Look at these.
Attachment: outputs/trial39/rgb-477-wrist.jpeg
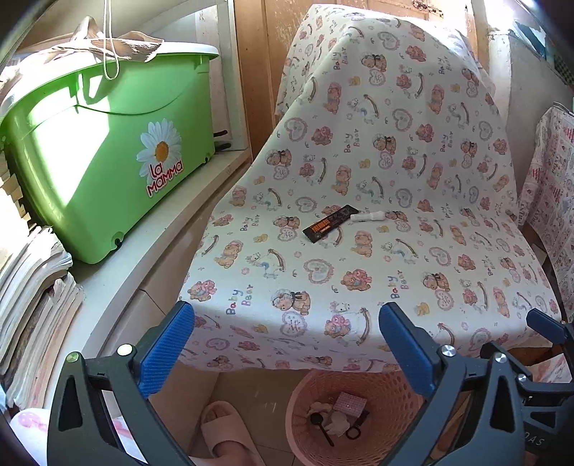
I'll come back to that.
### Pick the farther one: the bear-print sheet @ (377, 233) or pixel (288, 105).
pixel (288, 105)

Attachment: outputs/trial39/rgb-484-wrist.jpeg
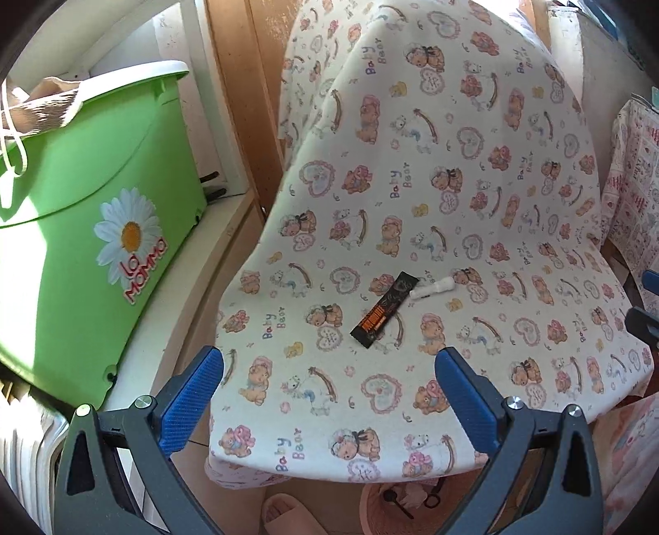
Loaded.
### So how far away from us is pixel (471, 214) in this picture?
around 10.0 inches

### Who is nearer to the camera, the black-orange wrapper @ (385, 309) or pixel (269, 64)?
the black-orange wrapper @ (385, 309)

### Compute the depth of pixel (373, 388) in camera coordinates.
around 7.6 inches

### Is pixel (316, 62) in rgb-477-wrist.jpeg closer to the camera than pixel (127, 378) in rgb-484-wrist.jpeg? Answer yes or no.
no

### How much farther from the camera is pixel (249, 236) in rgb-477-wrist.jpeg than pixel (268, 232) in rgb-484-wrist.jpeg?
2.2 inches

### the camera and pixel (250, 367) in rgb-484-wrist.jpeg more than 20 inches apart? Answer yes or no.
no

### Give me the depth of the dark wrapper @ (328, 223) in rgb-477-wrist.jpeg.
around 11.4 inches

